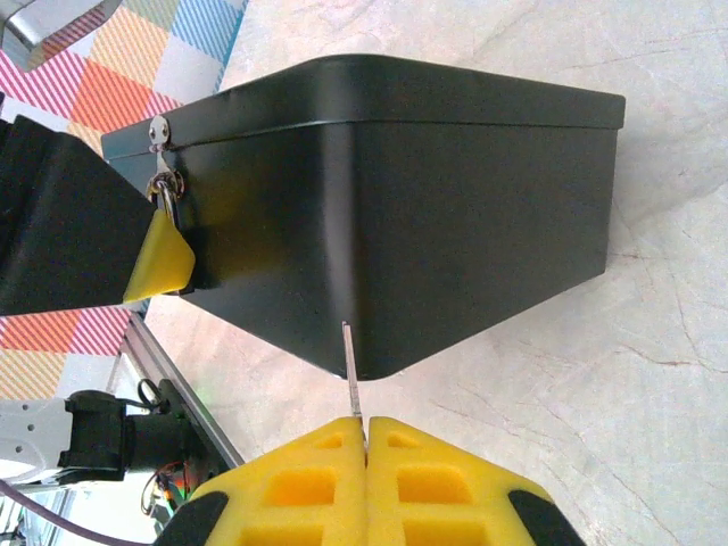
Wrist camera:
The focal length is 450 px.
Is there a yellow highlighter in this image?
No
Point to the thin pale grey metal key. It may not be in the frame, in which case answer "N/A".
x=350, y=364
